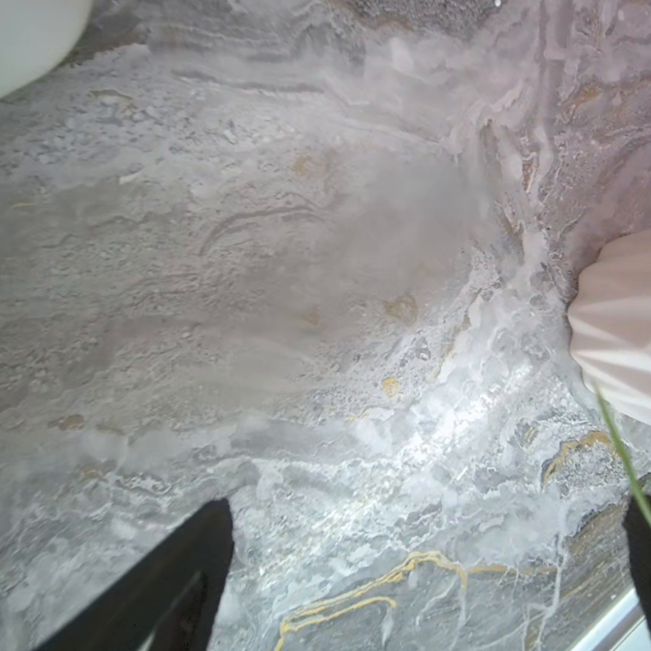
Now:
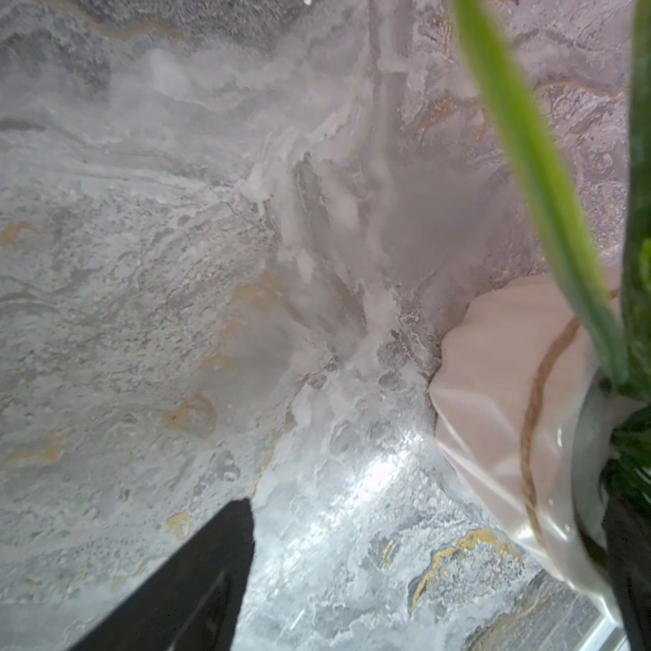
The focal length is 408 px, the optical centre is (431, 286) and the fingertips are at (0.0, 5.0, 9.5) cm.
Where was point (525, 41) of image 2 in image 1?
out of view
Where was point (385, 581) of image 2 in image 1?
[525, 457]
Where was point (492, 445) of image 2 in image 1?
[644, 331]
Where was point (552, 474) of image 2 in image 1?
out of view
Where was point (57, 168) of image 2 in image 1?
[330, 120]
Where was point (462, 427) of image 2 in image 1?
[611, 326]
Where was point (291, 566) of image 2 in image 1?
[460, 431]
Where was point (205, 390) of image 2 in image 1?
[411, 290]
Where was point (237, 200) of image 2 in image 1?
[440, 152]
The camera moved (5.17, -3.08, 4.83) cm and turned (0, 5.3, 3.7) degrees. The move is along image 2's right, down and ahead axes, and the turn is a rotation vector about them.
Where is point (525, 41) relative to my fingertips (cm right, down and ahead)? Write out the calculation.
Match in image 1: out of view, so can't triangulate
Depth by eye: about 18.3 cm
Right of the camera: about 4.2 cm
Down from the camera: about -10.3 cm
From the fingertips = (right, down, depth) - fingertips = (4.2, -10.3, 18.3) - (0.0, 5.0, 9.5) = (4.2, -15.3, 8.8) cm
Between the fingers? no
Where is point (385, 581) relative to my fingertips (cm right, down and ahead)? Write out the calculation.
Match in image 1: (525, 457)
Lens distortion: small
With the camera's turn undone = (525, 457) rotated by (0, -5.3, -3.7) degrees = (497, 449)
Disparity in y = 449 - 581 = -132 px
Pixels from centre = 449 - 286 = 163 px
Depth = (focal length * move down - pixels from centre * move ahead) / disparity = (408 * (-3.08) - 163 * 4.83) / (-132) = (-1256.64 - 787.29) / (-132) = -2043.93 / (-132) = 15.5 cm
Right of the camera: about -1.7 cm
Down from the camera: about 10.5 cm
From the fingertips = (right, down, depth) - fingertips = (-1.7, 10.5, 15.5) - (0.0, 5.0, 9.5) = (-1.7, 5.5, 6.0) cm
Between the fingers? no
